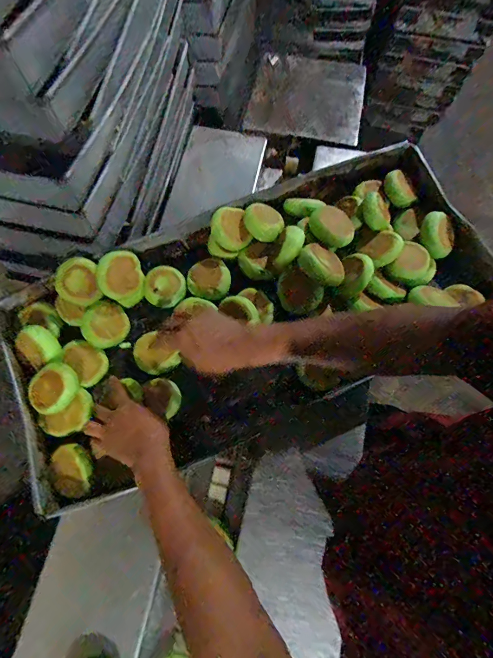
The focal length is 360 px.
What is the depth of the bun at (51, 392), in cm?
56.3
